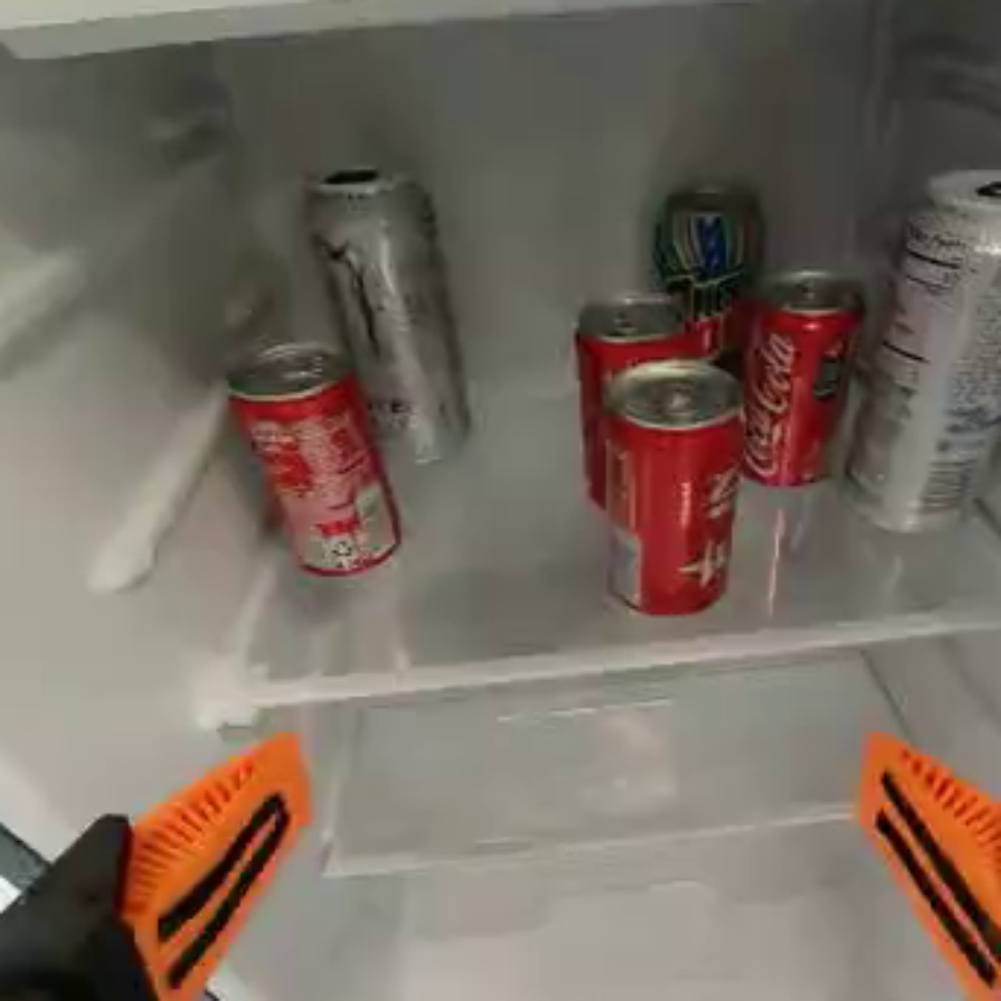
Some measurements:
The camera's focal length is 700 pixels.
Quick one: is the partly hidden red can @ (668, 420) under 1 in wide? no
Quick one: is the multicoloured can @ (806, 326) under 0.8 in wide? no
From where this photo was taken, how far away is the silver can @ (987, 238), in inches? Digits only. 10.6
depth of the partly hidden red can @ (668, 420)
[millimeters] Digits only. 267
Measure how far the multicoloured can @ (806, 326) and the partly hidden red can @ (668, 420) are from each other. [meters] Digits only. 0.124
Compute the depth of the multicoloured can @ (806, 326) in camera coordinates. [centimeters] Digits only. 34.0
